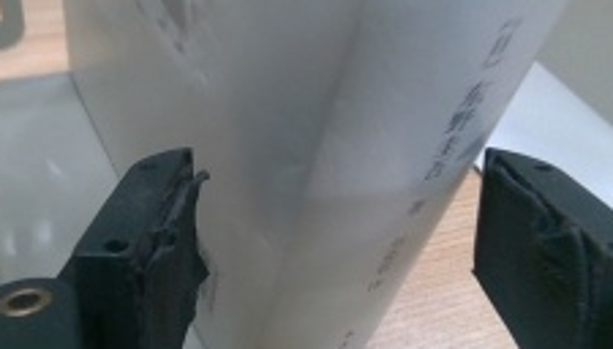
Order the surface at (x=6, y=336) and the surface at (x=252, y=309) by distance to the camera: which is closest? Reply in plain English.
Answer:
Looking at the surface at (x=6, y=336) and the surface at (x=252, y=309), what sits nearer the lens is the surface at (x=6, y=336).
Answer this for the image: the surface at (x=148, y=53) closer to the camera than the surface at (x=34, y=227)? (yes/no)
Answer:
Yes
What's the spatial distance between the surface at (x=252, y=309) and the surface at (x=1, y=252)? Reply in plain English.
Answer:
Going straight from the surface at (x=252, y=309) to the surface at (x=1, y=252) covers 9.6 centimeters.
